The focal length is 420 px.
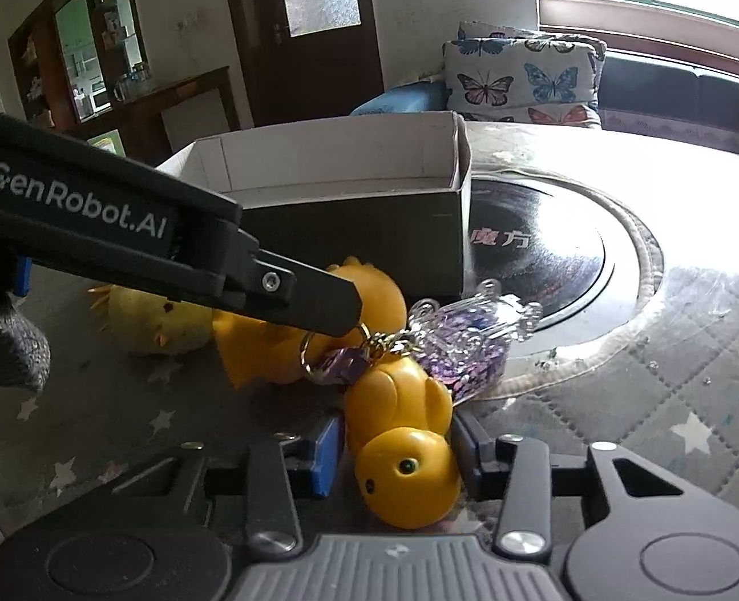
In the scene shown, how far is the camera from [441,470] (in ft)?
0.366

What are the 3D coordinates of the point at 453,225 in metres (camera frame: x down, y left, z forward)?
(-0.041, -0.045, 0.225)

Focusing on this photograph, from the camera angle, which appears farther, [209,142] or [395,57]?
[395,57]

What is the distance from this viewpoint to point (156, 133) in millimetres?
2515

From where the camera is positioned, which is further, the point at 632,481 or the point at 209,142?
the point at 209,142

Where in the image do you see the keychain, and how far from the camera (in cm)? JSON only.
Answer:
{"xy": [471, 342], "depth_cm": 15.8}

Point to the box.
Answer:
(339, 194)

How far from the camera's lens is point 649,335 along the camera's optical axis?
19.8cm

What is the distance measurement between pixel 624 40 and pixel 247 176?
82.99 inches

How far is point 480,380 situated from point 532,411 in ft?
0.139

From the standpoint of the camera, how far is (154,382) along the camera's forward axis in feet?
0.757

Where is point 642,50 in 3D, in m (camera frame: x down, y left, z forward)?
(-1.255, -1.312, 1.492)

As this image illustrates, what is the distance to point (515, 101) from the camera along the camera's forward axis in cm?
139.2

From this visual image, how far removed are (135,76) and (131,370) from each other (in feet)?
9.047

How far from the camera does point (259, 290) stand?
101 mm

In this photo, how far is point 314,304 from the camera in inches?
4.65

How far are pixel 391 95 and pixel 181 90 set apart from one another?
1284mm

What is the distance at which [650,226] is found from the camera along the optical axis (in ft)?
0.941

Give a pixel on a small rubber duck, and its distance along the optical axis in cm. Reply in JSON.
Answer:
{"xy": [404, 434], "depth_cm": 11.6}

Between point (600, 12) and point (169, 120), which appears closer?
point (600, 12)
